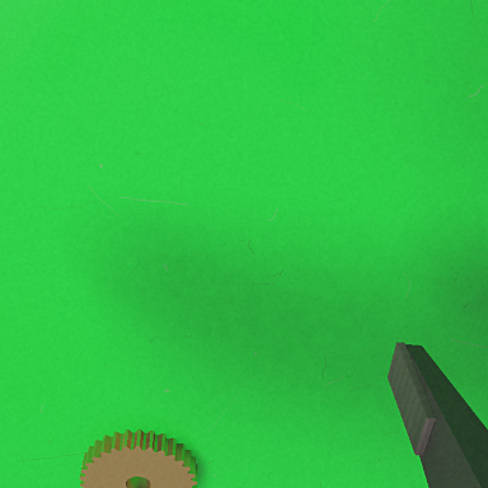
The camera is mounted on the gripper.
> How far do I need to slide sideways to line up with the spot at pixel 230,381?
3 centimeters to the right or so.
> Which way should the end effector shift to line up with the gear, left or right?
Left for the gear.
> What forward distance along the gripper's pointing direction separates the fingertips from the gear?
Approx. 8 centimeters.
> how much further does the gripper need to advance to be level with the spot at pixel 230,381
8 centimeters.
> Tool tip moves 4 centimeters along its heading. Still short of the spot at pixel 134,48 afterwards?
Yes
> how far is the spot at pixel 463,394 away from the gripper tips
18 centimeters in a straight line.
